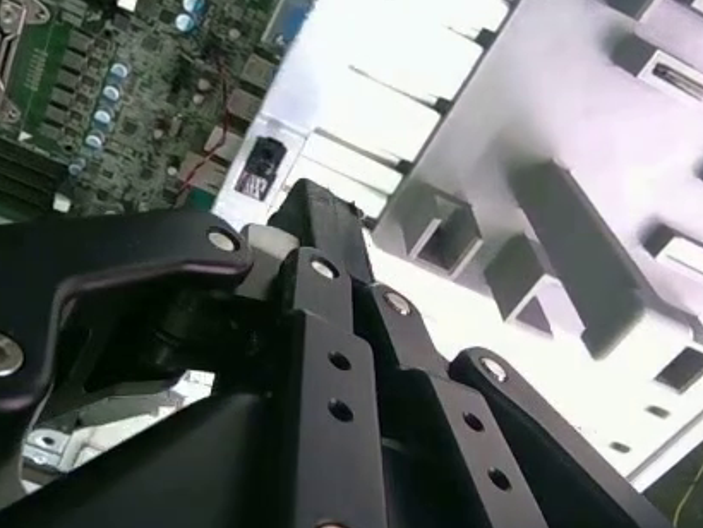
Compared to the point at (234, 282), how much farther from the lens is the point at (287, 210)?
roughly 49 millimetres

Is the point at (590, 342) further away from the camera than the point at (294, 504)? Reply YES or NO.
YES

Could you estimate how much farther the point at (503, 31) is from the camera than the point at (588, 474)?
roughly 235 millimetres

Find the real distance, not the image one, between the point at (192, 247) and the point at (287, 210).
roughly 55 millimetres

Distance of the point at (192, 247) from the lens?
roughly 108 millimetres

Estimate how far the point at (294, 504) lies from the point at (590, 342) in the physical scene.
roughly 237 millimetres

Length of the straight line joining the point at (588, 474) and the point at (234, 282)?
roughly 62 millimetres

